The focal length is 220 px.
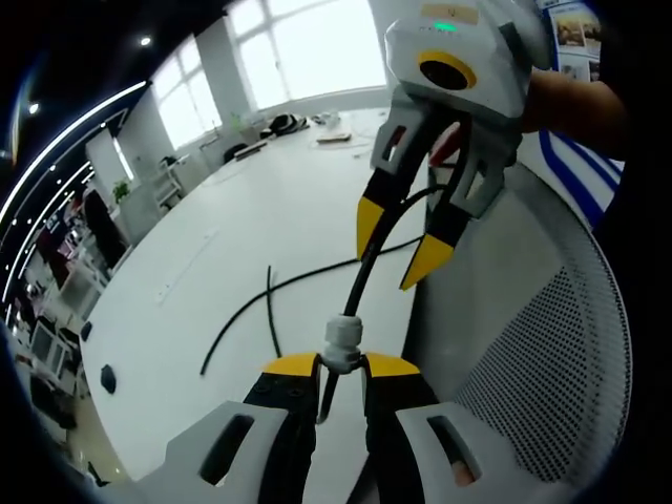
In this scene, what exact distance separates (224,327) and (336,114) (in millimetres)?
1381

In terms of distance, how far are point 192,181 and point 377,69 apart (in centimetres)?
276.1

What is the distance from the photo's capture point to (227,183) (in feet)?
2.959

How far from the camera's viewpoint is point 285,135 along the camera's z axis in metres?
1.322

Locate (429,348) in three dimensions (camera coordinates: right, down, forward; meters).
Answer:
(0.121, 0.128, 0.264)

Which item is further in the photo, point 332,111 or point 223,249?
point 332,111

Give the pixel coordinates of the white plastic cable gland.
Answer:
[343,343]

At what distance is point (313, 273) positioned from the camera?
406mm

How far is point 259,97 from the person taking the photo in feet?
6.466

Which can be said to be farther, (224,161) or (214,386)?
(224,161)

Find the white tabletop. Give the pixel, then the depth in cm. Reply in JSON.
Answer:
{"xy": [209, 243], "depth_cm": 56.5}

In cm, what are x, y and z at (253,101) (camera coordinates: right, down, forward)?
(-100.6, -177.0, 199.9)

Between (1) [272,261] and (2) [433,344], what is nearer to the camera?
(2) [433,344]

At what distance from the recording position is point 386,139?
0.414 ft

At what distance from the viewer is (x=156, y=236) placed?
721mm

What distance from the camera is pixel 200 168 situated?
2.599 metres

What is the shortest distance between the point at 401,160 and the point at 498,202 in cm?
16.7

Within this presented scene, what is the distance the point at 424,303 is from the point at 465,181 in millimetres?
260

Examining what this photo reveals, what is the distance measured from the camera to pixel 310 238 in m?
0.481
